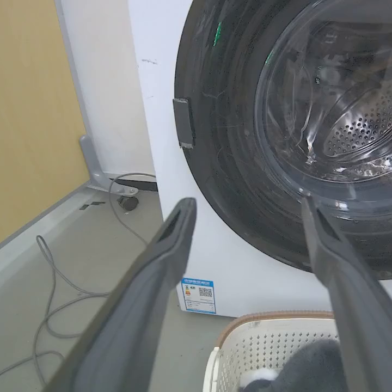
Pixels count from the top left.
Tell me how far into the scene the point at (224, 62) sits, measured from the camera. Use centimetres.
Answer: 30.1 centimetres
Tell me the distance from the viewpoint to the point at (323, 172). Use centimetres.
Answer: 38.8 centimetres
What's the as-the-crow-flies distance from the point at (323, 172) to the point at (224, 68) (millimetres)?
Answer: 217 millimetres
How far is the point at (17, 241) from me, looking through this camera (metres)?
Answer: 0.909 metres
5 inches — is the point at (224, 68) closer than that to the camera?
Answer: nope
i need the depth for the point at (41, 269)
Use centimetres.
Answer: 86.1 centimetres
